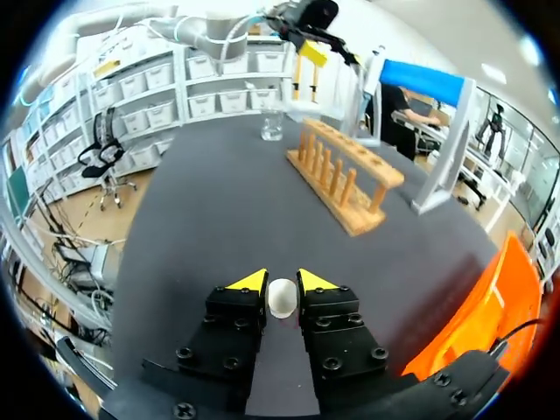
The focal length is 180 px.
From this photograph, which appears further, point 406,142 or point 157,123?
point 406,142

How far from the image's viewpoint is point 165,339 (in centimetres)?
11.9

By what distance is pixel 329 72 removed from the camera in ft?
6.736

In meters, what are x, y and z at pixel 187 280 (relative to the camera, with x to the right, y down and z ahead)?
(-0.109, 0.086, 0.177)

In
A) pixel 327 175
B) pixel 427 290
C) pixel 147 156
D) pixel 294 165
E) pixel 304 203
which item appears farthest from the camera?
pixel 147 156

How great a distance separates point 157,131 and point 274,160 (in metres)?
2.231

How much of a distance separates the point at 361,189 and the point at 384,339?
258 mm

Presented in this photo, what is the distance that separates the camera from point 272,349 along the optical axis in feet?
0.425

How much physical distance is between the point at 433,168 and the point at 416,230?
0.114m

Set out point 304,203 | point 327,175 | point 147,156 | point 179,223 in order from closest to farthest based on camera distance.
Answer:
1. point 179,223
2. point 304,203
3. point 327,175
4. point 147,156

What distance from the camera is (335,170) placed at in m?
0.256

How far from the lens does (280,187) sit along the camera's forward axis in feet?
1.037

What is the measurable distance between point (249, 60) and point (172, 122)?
1.047m

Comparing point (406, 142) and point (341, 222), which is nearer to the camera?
point (341, 222)

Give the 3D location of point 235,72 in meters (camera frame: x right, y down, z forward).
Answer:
(-0.475, -1.308, 1.443)

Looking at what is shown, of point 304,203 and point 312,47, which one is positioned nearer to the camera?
point 312,47

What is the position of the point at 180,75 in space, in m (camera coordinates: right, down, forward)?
(-0.995, -1.242, 1.251)

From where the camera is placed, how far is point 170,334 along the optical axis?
12.4 centimetres

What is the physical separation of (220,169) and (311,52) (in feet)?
0.896

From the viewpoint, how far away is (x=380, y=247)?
22.1 centimetres

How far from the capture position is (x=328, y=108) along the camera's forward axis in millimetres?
717

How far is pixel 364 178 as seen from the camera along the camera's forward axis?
355 millimetres

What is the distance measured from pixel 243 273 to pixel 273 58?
6.446 feet
